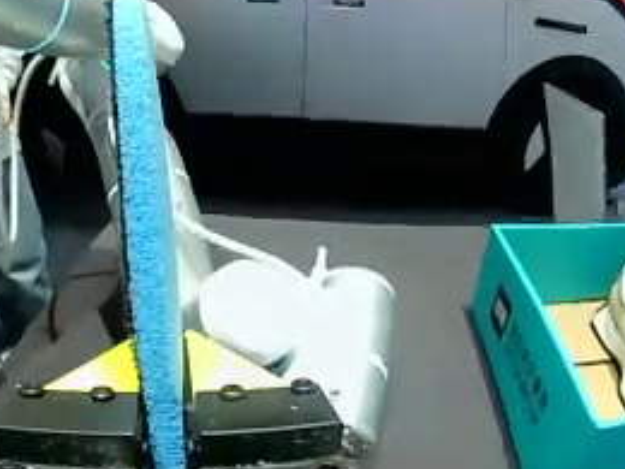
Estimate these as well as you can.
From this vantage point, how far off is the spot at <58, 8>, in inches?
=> The camera is 16 in from the spot at <58, 8>.
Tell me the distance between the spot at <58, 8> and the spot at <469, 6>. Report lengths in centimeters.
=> 232 cm
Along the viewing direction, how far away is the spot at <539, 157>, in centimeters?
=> Depth: 266 cm.
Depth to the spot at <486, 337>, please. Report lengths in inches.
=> 26 in from the camera.
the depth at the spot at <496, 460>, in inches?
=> 20 in.
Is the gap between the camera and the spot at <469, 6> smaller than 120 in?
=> Yes.
